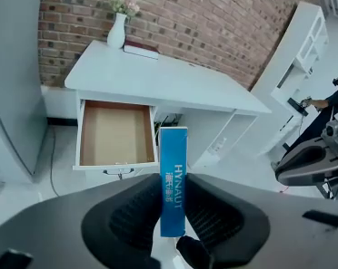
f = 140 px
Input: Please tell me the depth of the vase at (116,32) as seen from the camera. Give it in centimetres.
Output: That's 66.5 centimetres.
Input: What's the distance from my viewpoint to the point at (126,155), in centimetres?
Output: I'd estimate 64.0 centimetres.
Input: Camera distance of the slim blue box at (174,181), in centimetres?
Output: It's 11.6 centimetres away.
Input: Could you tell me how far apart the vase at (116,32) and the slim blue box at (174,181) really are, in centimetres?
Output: It comes to 91.7 centimetres.
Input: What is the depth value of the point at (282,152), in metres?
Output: Maybe 2.207 metres.
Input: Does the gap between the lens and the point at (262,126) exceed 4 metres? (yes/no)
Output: No
